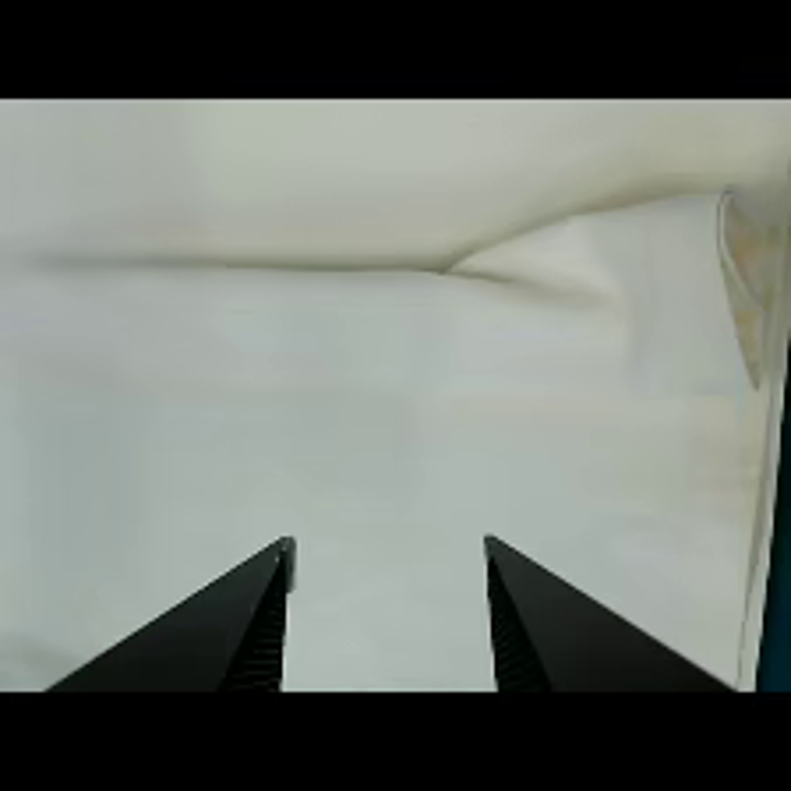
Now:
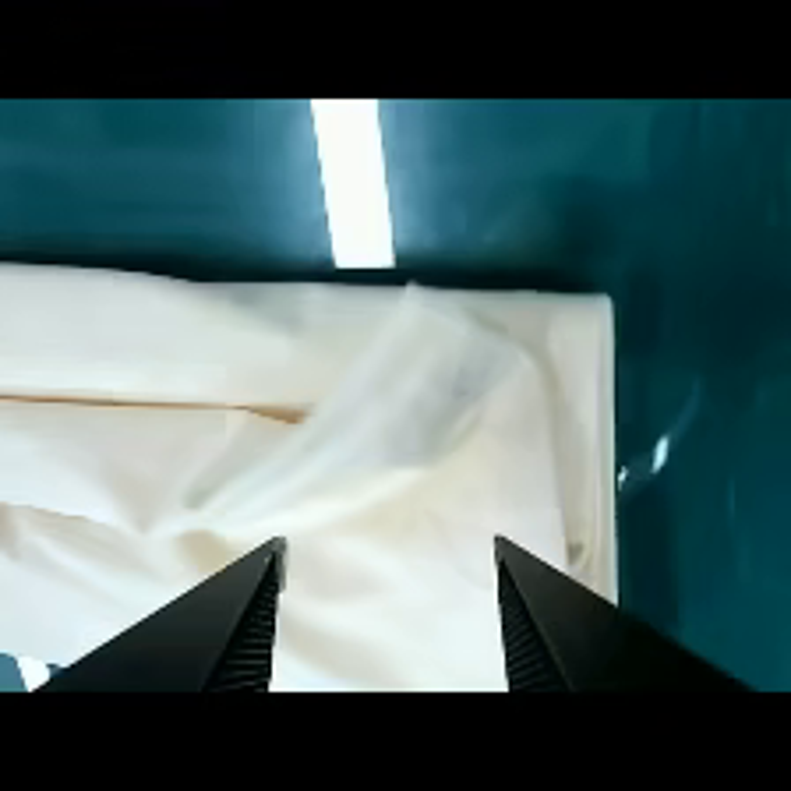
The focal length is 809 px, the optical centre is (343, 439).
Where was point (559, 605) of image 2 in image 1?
on the gripper
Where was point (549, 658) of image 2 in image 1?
on the gripper
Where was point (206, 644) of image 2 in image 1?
on the gripper
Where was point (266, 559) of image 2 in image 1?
on the gripper
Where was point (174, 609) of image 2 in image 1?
on the gripper
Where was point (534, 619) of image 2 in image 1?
on the gripper
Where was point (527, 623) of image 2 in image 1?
on the gripper
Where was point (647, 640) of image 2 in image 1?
on the gripper
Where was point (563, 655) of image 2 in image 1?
on the gripper
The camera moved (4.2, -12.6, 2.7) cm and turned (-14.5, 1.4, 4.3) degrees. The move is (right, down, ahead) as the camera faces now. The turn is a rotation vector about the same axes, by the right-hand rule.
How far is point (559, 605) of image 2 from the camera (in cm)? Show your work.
Match in image 1: it moves with the camera, so can't triangulate
Depth ≈ 12.9 cm
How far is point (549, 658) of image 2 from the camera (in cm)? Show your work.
Match in image 1: it moves with the camera, so can't triangulate
Depth ≈ 12.6 cm
